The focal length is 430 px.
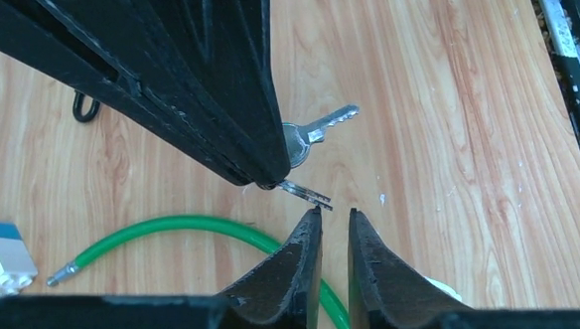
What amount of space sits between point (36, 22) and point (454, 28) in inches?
12.19

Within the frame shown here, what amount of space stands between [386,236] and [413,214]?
0.96 inches

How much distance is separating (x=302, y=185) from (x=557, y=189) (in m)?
0.179

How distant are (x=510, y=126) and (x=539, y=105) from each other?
0.025 m

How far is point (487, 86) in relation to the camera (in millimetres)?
301

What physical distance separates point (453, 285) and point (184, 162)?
0.772ft

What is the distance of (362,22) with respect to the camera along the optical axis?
0.352m

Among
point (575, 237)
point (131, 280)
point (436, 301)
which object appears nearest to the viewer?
point (436, 301)

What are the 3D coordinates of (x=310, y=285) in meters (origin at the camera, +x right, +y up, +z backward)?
(0.004, -0.025, -0.088)

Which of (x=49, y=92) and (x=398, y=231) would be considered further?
(x=49, y=92)

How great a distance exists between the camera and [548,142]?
276 millimetres

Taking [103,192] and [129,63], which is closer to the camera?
[129,63]

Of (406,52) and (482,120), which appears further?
(406,52)

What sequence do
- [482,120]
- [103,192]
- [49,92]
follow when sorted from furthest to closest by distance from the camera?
1. [49,92]
2. [103,192]
3. [482,120]

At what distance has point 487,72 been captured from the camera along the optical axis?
304 mm

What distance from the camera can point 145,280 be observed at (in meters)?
0.356

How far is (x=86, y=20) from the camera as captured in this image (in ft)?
0.245

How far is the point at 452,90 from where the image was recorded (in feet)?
1.016

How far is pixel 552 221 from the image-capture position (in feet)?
0.859

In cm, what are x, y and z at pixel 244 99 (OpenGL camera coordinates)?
(-1.0, 1.5, -10.4)

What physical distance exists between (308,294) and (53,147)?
1.367 ft

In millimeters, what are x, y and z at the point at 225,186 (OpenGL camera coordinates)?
(-50, -18, -354)

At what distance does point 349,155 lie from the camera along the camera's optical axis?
1.063ft
